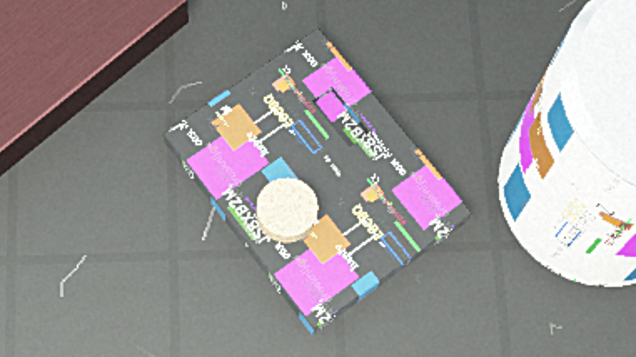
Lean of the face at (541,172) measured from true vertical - 0°
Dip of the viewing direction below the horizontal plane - 71°
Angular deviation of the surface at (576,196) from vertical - 0°
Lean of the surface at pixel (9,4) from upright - 90°
